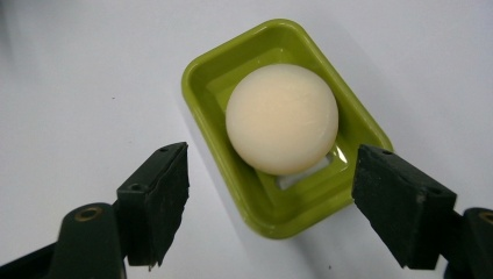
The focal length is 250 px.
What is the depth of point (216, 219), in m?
0.176
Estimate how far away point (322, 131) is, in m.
0.139
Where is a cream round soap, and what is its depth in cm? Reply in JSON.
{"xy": [281, 109], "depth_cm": 14.3}
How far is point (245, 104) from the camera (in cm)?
14.9
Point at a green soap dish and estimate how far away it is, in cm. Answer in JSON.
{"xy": [279, 212], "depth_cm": 15.5}
